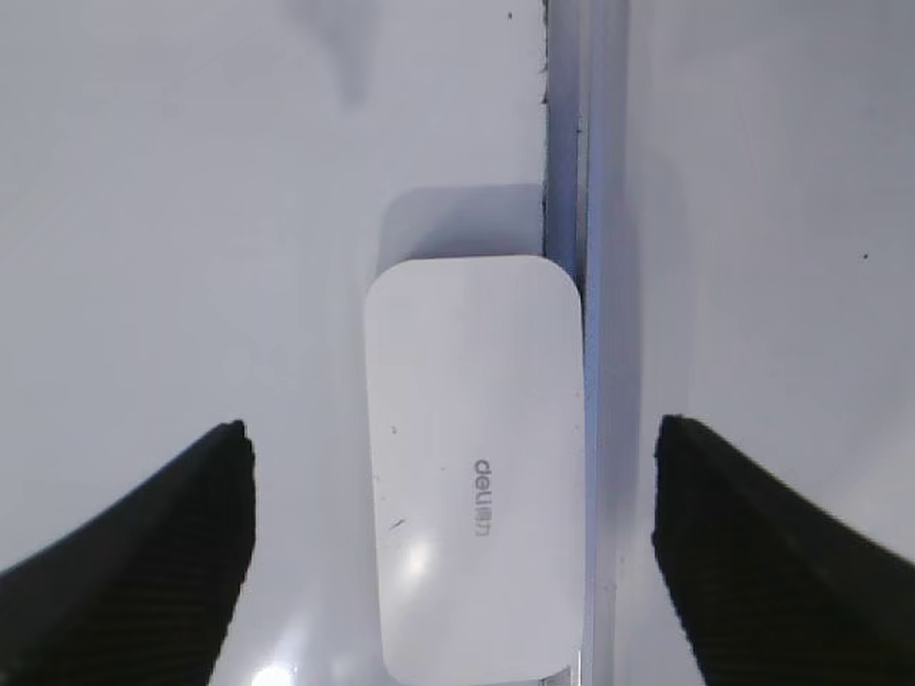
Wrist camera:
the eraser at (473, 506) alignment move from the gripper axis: Right 6 millimetres, down 57 millimetres.
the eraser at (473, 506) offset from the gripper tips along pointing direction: 57 millimetres.
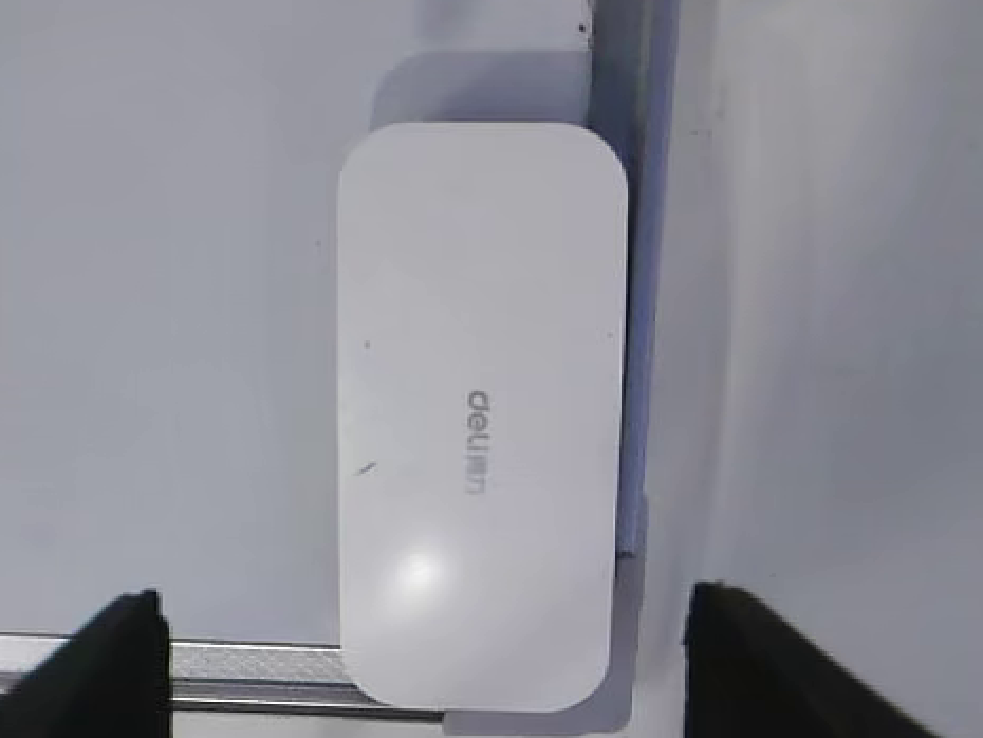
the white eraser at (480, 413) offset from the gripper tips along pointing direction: 104 millimetres.
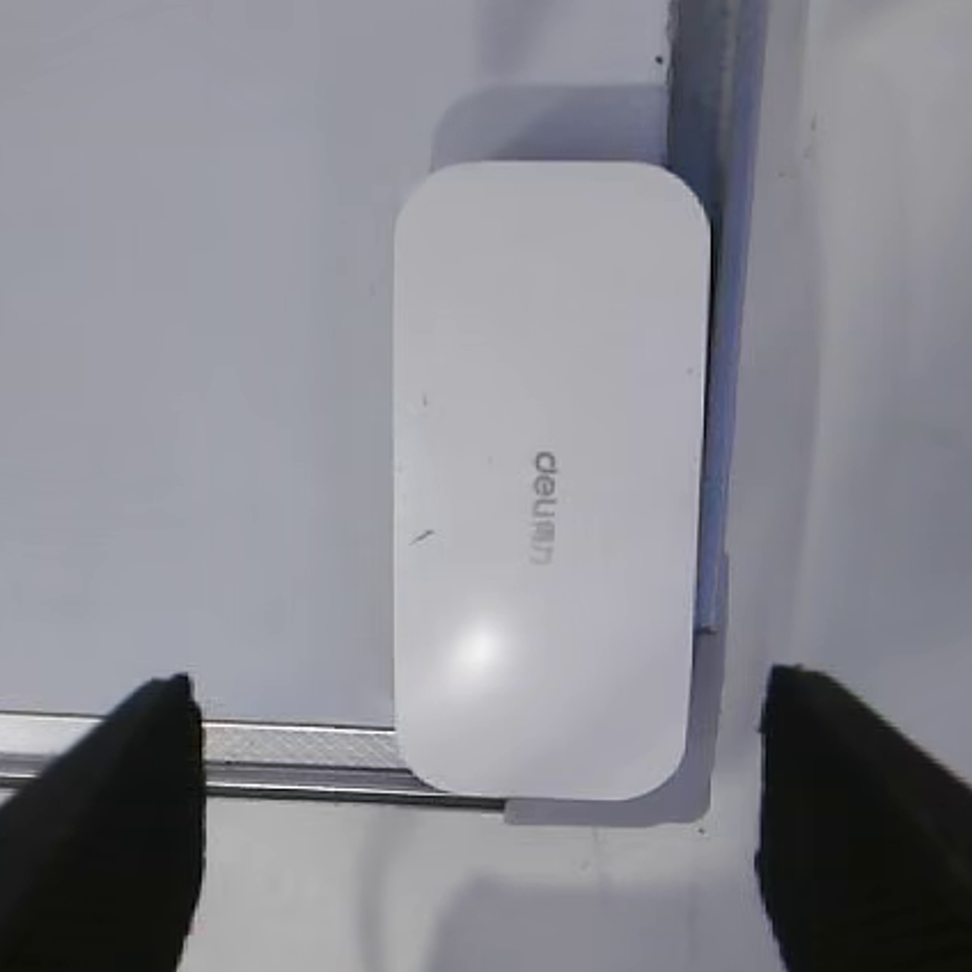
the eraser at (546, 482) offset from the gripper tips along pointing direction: 104 millimetres.
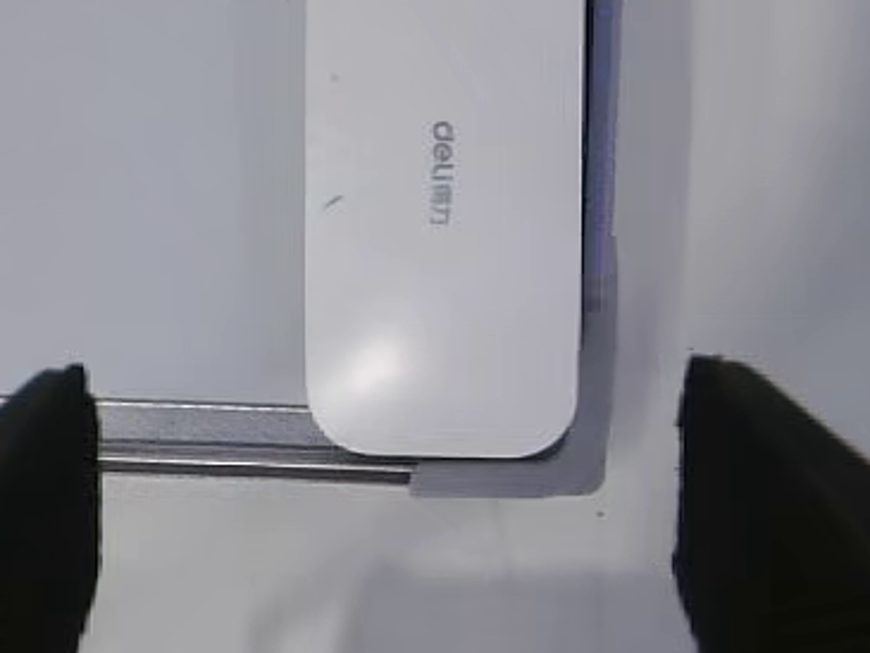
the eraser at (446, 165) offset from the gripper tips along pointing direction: 135 millimetres.
